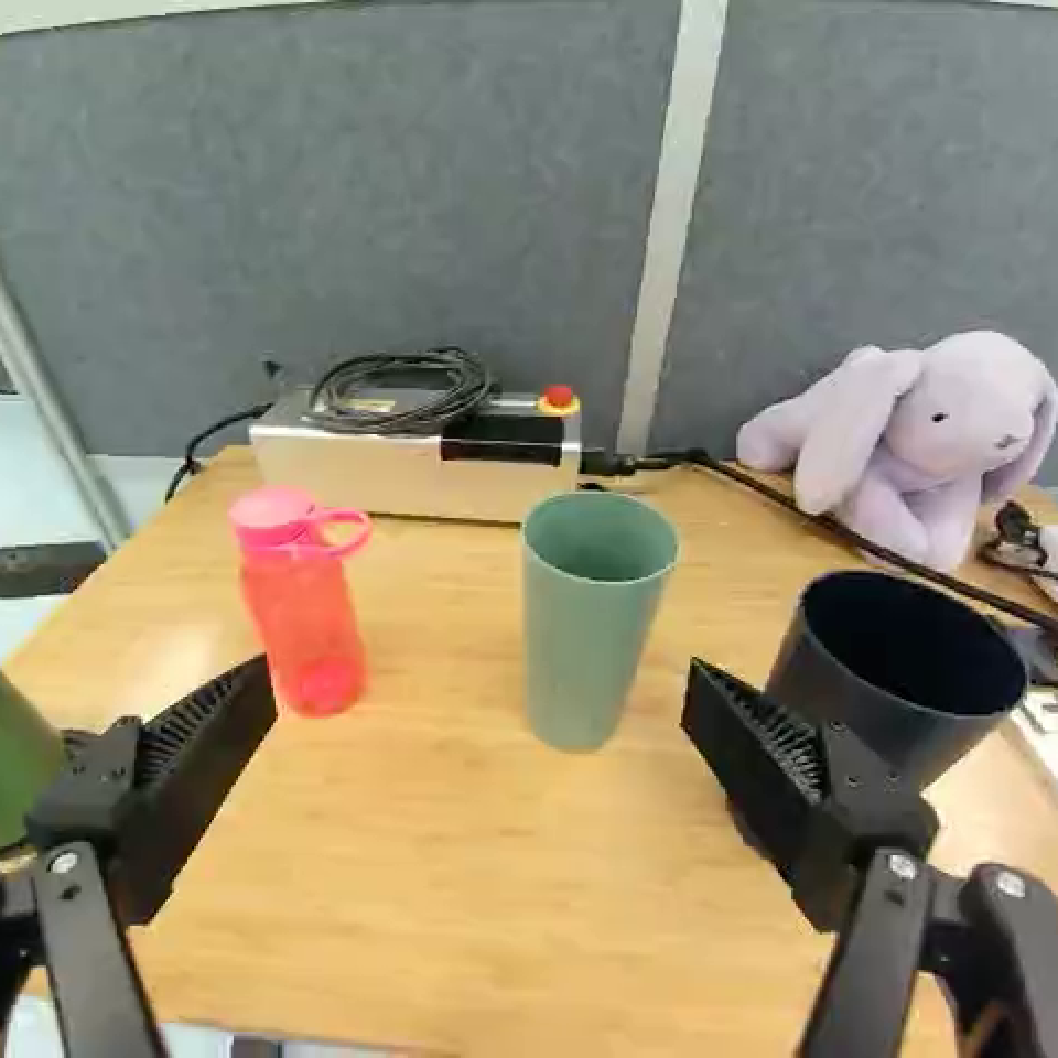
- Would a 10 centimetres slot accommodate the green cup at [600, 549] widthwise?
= yes
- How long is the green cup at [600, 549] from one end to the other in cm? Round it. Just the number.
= 16
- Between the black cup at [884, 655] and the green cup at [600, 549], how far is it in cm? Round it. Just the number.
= 16
